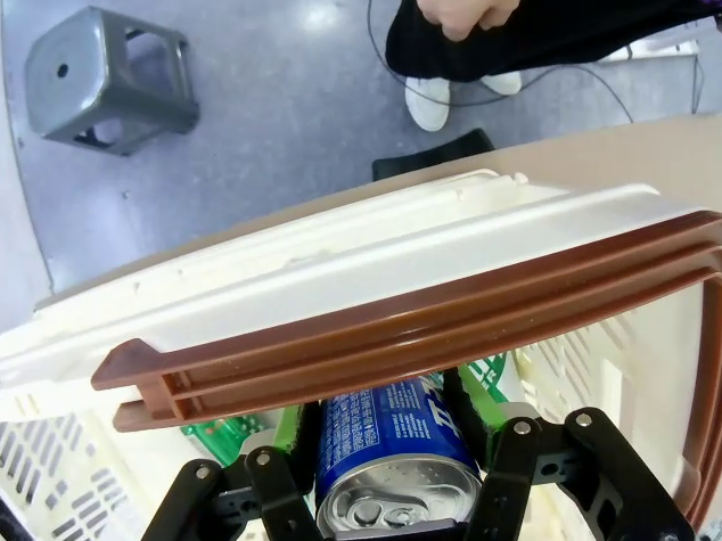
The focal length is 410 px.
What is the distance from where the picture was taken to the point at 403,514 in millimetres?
101

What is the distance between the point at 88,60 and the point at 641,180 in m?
0.980

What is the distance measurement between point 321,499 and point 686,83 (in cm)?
168.1

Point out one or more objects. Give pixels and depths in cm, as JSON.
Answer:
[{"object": "blue can", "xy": [390, 453], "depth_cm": 10.1}]

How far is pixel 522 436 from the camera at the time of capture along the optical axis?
0.318 ft

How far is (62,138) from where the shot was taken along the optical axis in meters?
0.790

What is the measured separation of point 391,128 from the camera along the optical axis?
1.134 metres

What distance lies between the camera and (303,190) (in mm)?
1179

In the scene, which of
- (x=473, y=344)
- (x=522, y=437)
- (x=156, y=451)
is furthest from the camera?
(x=156, y=451)

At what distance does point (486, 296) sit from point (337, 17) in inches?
48.60

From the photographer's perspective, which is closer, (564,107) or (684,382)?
(684,382)

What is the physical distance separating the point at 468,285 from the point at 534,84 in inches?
49.76

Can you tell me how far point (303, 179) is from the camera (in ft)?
3.841

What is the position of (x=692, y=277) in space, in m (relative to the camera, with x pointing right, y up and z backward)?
(0.068, 0.000, -0.066)

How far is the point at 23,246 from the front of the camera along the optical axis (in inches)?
45.30

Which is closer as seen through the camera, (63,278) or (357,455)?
(357,455)

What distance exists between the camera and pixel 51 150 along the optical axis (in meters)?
1.130

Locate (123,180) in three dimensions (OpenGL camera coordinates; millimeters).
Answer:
(-767, 298, -1164)
